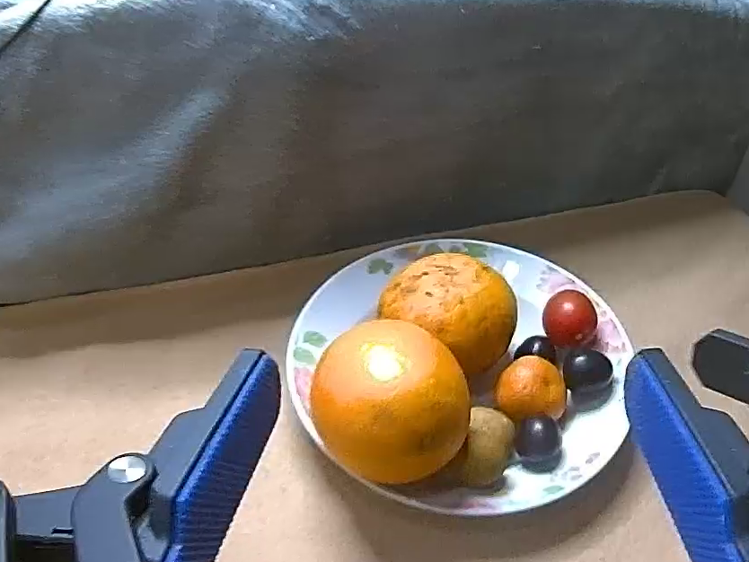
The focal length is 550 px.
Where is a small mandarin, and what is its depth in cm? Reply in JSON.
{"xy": [531, 387], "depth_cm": 25.2}
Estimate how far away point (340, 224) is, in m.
0.327
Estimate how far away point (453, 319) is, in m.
0.253
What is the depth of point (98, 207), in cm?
24.5
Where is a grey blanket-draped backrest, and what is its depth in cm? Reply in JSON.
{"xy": [283, 115], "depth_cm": 27.0}
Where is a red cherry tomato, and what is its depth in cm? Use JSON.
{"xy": [570, 317], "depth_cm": 28.2}
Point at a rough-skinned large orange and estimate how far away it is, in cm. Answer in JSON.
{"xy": [448, 300], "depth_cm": 25.8}
